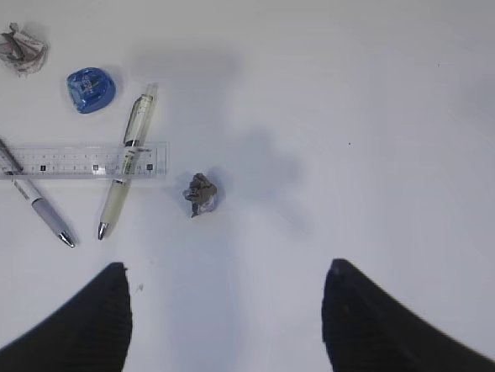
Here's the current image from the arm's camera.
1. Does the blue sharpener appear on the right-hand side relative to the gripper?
no
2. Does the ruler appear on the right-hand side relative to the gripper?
no
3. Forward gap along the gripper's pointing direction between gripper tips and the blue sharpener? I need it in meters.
0.286
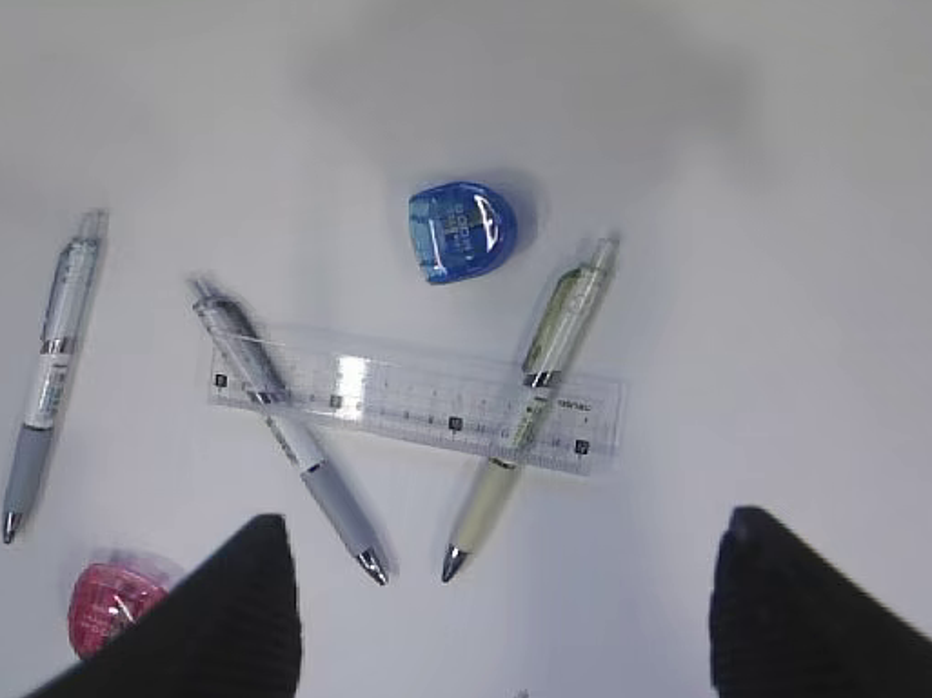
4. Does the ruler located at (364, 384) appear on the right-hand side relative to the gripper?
no
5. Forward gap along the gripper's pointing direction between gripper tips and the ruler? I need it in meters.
0.229
